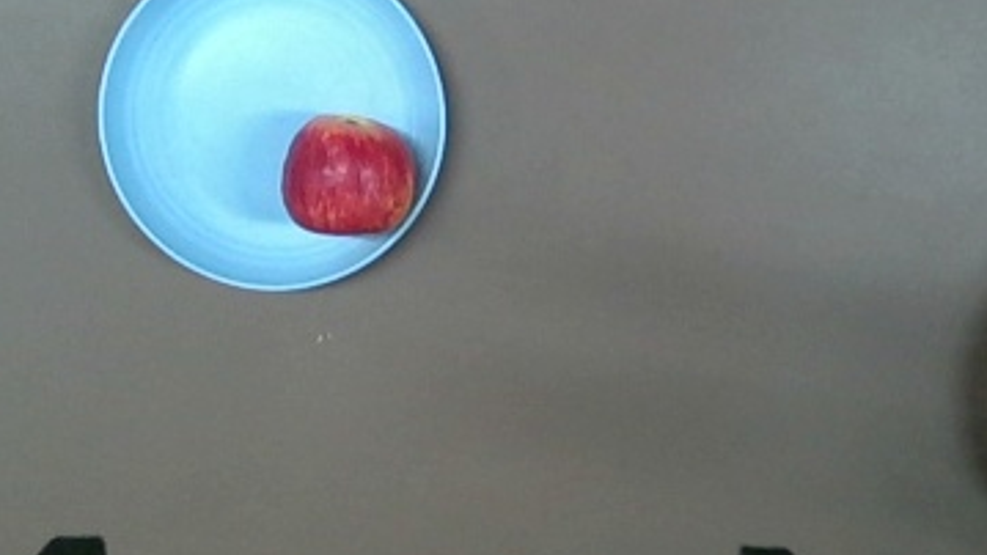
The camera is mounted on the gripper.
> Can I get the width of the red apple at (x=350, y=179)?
7.2 centimetres.
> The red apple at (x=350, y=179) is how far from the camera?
57.4 centimetres.
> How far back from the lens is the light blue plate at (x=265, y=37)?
62.3 centimetres.
